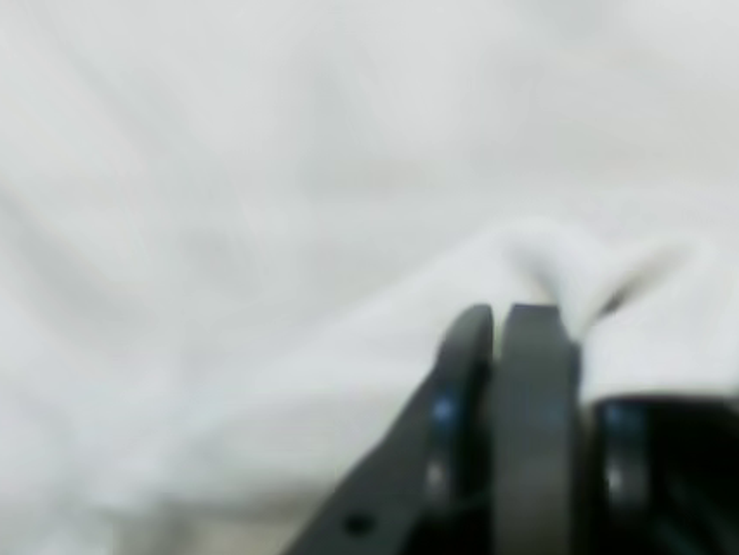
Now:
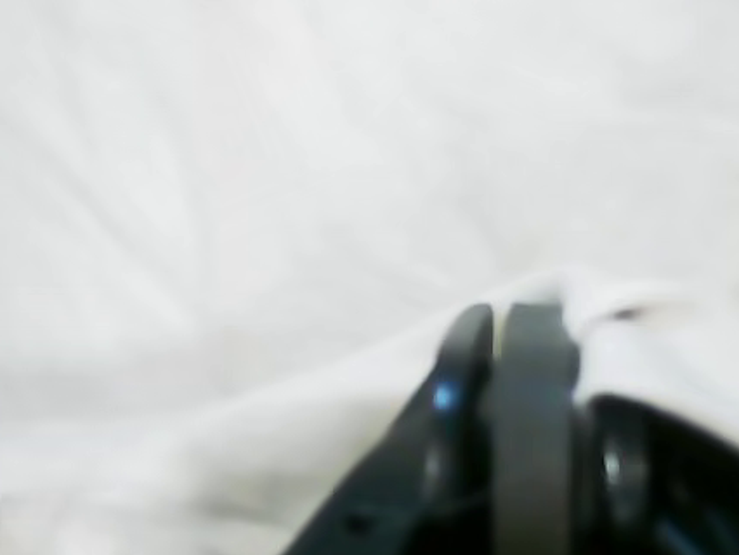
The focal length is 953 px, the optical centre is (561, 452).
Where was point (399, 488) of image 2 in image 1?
on the gripper
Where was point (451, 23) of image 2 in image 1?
out of view
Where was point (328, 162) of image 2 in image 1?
out of view
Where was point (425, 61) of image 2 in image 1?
out of view
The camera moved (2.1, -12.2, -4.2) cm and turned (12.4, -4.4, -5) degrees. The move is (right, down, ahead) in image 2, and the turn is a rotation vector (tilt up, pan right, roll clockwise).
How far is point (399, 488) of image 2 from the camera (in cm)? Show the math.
Match in image 1: it moves with the camera, so can't triangulate
Depth ≈ 9.0 cm
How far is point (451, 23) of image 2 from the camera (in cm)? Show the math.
Match in image 1: out of view, so can't triangulate
Depth ≈ 20.1 cm
